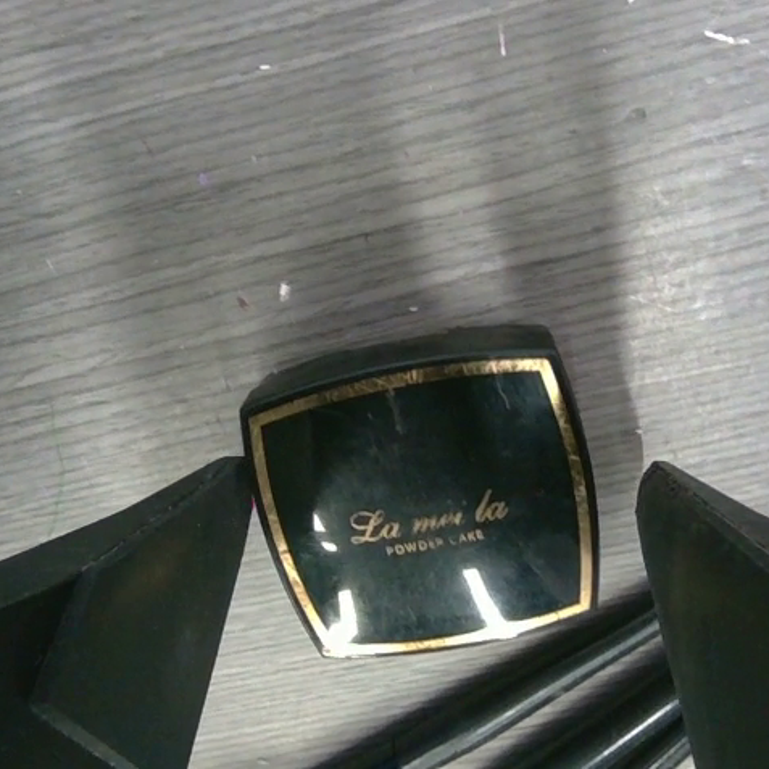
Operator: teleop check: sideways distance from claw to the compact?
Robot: left 4 mm
